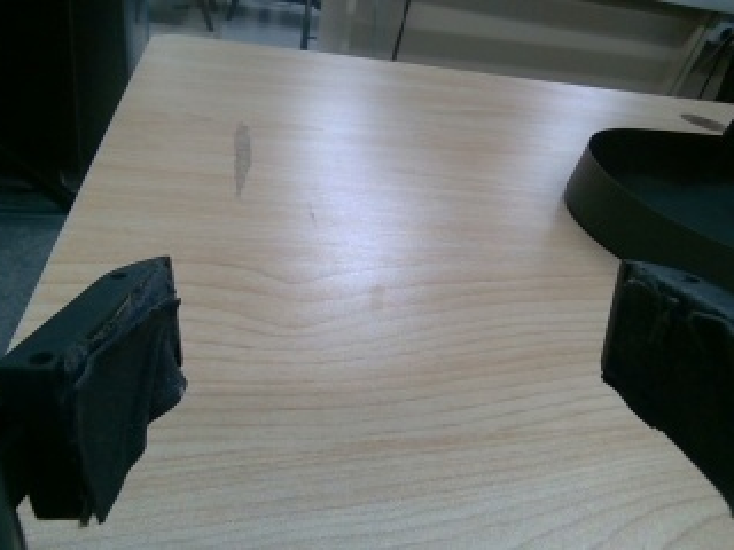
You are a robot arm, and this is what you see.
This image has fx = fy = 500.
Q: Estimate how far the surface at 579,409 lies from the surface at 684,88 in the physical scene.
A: About 186.9 cm.
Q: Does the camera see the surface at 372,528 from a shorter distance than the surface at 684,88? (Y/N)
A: Y
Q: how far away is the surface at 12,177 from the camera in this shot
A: Around 107.4 cm.
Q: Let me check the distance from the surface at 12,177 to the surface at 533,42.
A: ~140.7 cm
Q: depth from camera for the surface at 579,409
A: It's about 18.1 cm away.
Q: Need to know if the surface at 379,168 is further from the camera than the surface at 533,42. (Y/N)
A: N
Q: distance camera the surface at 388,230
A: Looks like 25.2 cm.
